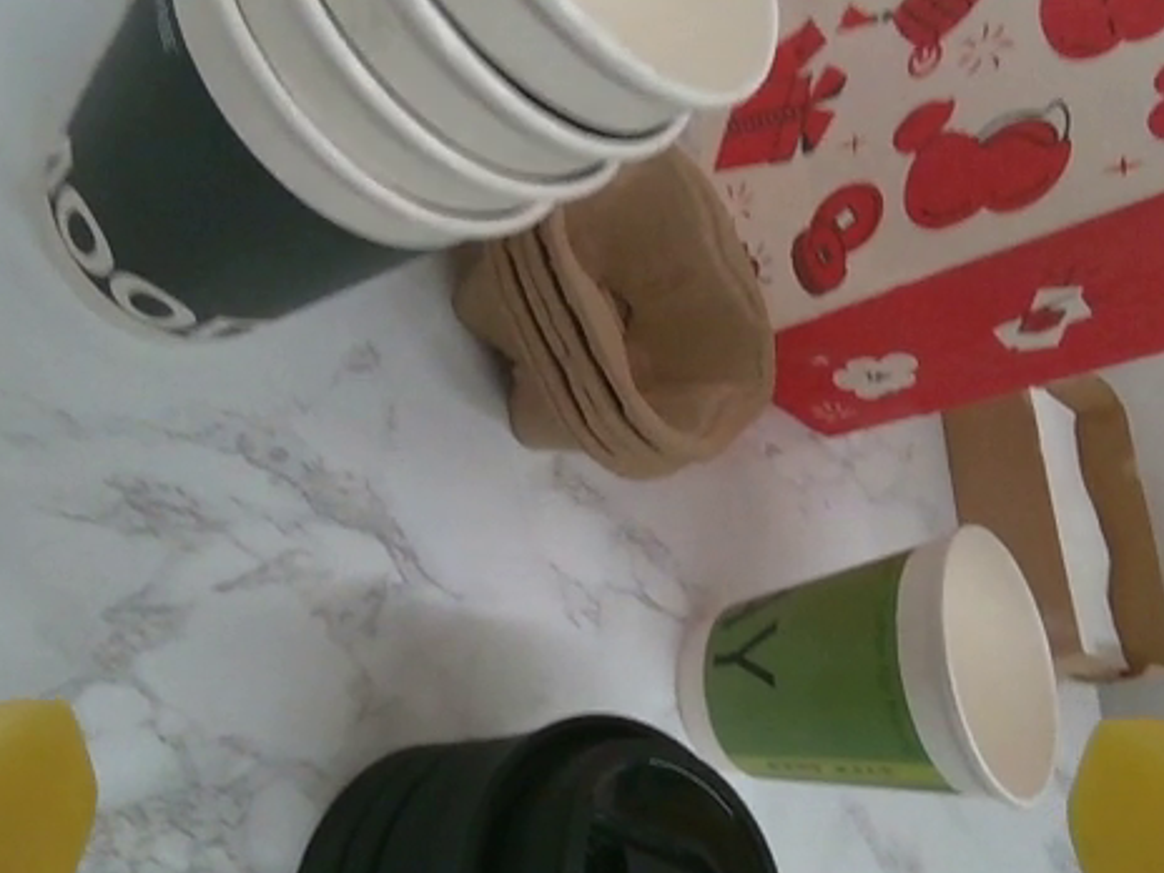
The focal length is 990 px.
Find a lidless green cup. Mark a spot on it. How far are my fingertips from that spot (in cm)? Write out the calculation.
Where the fingertips would meet: pixel (583, 761), depth ≈ 9.5 cm
Lidless green cup: pixel (904, 673), depth ≈ 29.4 cm
Ahead = object depth - fingertip depth = 29.4 - 9.5 = 19.9 cm
Right of the fingertips ≈ 9.8 cm
Down from the fingertips ≈ 3.6 cm
Straight-line distance = √(ahead² + right² + down²) = √(19.9² + 9.8² + 3.6²) = 22.5 cm
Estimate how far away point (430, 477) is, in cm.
30.3
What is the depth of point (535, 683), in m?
0.314
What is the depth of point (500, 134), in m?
0.156
